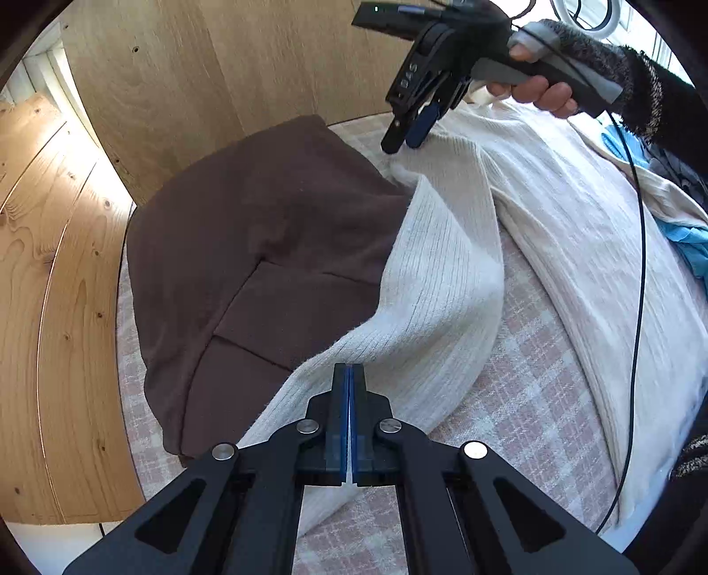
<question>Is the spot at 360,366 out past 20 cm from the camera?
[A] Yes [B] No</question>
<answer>B</answer>
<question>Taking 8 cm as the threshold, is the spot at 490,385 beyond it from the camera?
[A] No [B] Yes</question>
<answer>B</answer>
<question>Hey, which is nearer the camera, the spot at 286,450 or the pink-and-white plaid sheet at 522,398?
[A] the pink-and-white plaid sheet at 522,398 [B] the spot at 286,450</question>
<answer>B</answer>
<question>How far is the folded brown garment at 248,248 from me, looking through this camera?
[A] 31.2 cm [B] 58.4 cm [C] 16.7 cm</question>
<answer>C</answer>
